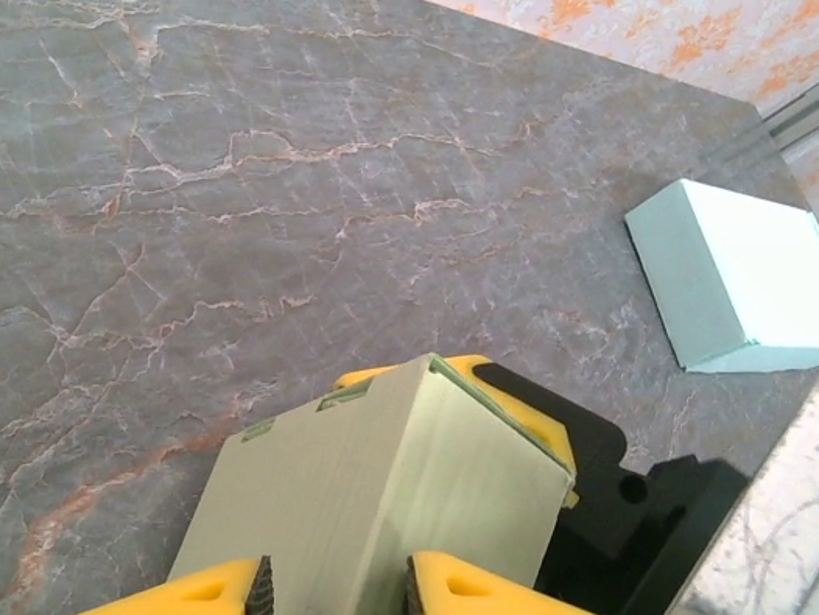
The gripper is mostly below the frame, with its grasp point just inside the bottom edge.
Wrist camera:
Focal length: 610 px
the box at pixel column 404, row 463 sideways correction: right 12 mm
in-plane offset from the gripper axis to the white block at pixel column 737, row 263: right 226 mm and down 26 mm
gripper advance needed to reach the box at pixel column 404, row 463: 12 mm
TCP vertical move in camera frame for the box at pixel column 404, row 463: up
